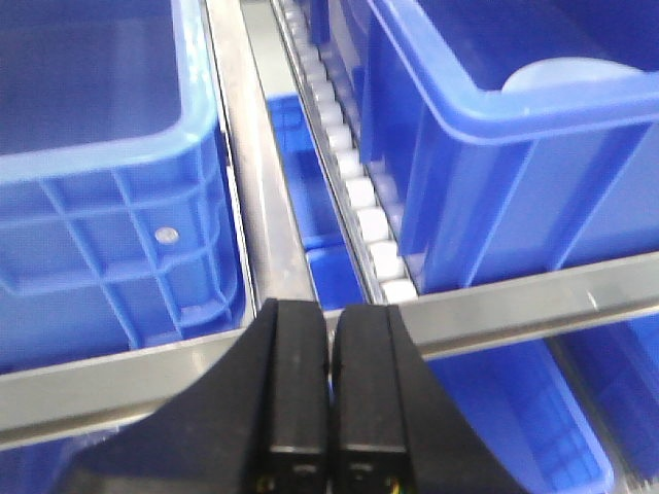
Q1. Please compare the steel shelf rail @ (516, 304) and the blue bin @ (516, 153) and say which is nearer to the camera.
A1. the blue bin

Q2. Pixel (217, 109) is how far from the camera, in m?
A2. approx. 0.230 m

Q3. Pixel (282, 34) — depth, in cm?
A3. approx. 68.0 cm

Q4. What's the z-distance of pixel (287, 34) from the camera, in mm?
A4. approx. 678 mm

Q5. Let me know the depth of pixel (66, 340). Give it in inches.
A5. approx. 11.9 in

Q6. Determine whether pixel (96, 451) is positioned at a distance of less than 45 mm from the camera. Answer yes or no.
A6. no

